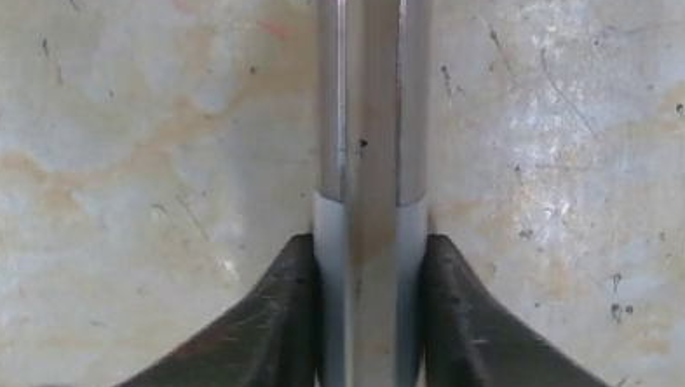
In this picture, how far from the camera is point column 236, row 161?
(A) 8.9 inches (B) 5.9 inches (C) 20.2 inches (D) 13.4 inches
(B) 5.9 inches

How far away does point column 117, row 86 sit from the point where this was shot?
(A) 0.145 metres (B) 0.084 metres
(A) 0.145 metres

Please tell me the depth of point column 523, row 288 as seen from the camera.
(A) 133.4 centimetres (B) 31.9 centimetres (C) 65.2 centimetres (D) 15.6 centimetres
(D) 15.6 centimetres

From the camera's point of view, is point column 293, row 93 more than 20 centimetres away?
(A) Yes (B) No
(B) No

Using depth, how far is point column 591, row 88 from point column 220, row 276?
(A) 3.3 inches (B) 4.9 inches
(A) 3.3 inches

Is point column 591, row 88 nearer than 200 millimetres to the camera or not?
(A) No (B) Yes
(B) Yes

